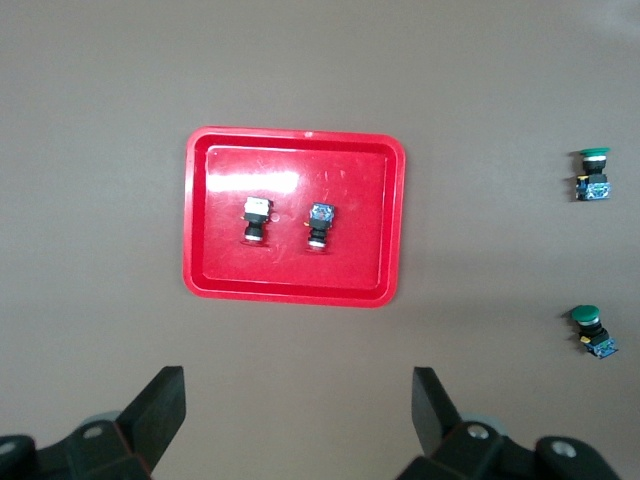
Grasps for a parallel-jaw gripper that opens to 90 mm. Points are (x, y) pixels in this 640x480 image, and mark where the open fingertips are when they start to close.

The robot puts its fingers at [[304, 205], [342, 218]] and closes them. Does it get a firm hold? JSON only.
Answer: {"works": true}

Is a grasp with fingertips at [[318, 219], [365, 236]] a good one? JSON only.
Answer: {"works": false, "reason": "finger_hits_object"}

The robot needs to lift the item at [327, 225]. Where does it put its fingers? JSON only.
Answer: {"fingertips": [[302, 221], [335, 230]]}

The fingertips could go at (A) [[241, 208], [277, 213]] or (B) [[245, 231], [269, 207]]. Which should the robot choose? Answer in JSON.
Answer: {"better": "A", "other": "too_narrow"}

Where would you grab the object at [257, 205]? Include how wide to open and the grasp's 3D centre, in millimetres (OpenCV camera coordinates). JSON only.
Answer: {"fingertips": [[240, 217], [274, 222]], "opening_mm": 55, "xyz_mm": [-104, -39, 616]}

